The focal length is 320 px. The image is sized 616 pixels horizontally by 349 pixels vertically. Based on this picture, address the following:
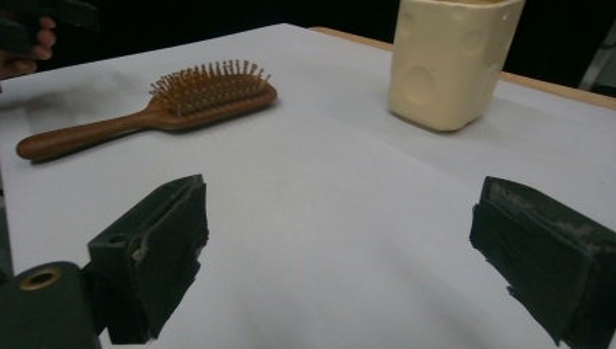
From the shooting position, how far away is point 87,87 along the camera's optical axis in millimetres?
410

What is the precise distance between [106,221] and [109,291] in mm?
182

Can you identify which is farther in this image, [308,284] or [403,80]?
[403,80]

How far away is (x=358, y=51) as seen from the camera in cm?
51.0

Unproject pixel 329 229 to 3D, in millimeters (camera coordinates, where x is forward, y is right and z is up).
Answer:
(207, 14, -36)

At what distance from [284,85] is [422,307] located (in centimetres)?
31.5

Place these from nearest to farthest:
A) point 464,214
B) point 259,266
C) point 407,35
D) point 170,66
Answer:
point 259,266 < point 464,214 < point 407,35 < point 170,66

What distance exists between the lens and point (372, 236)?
0.201 meters

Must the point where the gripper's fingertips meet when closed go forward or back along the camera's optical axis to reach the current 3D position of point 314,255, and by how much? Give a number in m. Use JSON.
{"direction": "forward", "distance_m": 0.078}

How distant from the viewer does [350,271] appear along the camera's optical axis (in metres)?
0.181

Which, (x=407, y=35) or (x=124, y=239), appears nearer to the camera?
(x=124, y=239)

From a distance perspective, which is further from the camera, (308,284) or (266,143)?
(266,143)

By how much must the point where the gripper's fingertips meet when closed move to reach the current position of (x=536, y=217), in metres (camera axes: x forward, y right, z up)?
(-0.045, 0.040, -0.003)

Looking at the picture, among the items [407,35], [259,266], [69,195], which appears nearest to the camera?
[259,266]

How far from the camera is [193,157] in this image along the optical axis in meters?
0.275

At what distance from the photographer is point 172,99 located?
0.314 metres

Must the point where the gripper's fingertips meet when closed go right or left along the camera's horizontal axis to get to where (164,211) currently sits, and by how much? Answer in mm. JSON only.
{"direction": "left", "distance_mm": 42}

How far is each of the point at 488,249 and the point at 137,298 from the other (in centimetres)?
8.5

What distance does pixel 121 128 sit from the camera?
297 millimetres

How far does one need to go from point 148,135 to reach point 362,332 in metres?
0.264

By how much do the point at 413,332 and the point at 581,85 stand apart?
5.601 feet

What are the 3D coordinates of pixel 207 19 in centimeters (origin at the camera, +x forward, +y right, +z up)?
(116.5, -37.2, 57.2)

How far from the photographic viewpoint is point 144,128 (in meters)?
0.319

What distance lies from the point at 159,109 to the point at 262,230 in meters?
0.189

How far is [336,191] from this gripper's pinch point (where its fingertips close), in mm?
125

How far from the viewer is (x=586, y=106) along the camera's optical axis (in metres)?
0.341

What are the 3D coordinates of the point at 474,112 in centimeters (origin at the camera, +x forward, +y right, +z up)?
(29.5, 15.7, 5.8)
